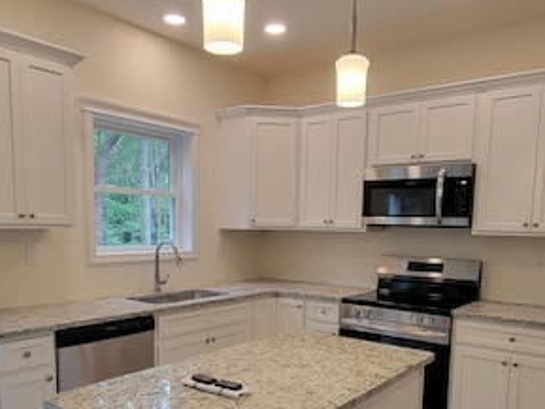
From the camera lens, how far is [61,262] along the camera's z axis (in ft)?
10.6

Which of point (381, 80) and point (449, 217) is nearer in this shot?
point (449, 217)

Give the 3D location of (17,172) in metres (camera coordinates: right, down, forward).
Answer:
(-1.39, -0.15, 2.76)

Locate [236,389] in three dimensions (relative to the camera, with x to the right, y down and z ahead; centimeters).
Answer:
(-11, 58, 149)

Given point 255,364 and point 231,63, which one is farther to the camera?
point 231,63

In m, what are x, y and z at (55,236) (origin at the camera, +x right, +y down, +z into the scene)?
(-1.40, 0.23, 3.21)

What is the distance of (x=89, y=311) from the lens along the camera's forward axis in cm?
289

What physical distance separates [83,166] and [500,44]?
9.77 feet

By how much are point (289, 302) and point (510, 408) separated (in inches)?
67.1

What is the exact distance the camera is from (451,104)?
11.7 feet

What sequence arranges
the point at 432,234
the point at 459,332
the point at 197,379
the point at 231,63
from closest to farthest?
the point at 197,379 < the point at 459,332 < the point at 432,234 < the point at 231,63

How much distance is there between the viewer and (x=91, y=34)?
3504mm

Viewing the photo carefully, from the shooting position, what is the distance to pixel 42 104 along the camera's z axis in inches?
114

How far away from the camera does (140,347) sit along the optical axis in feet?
9.55

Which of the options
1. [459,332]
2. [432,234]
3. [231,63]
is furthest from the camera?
[231,63]

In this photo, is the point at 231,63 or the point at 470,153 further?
the point at 231,63

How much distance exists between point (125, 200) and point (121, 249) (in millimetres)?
384

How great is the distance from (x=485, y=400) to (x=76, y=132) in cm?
309

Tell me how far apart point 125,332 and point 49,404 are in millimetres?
1519

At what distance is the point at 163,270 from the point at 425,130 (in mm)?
2199

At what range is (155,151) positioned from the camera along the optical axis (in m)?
4.13

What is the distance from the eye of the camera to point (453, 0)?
3404 mm

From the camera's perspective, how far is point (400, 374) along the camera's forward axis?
1.74 metres
